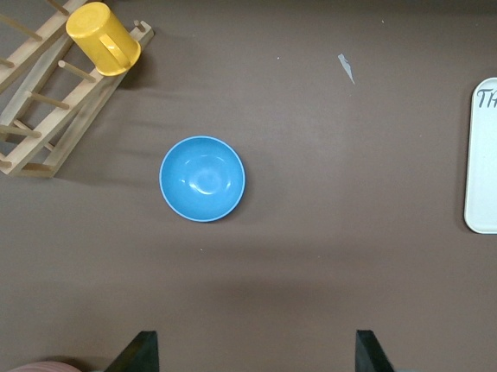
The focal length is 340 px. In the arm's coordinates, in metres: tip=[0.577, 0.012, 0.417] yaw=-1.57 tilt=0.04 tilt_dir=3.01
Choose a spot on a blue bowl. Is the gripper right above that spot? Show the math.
Blue bowl: at (202, 177)
Where the gripper would land: (275, 216)
Gap right in the image ≈ -0.120 m
Gap up in the image ≈ 0.070 m
Image right, in the arm's axes = (cos(yaw), sin(yaw)) = (cos(-1.57), sin(-1.57)) = (0.001, -1.000)
Image up, in the arm's axes = (-sin(yaw), cos(yaw)) = (1.000, 0.001)
Move = gap right * image right + gap up * image up = -0.120 * (0.001, -1.000) + 0.070 * (1.000, 0.001) = (0.070, 0.120) m
Goal = tip + move = (0.577, 0.012) + (0.070, 0.120) = (0.647, 0.132) m
Length of the move = sqrt(0.070^2 + 0.120^2) = 0.139 m
Lined up (within 0.02 m)? 0.139 >= 0.02, so no
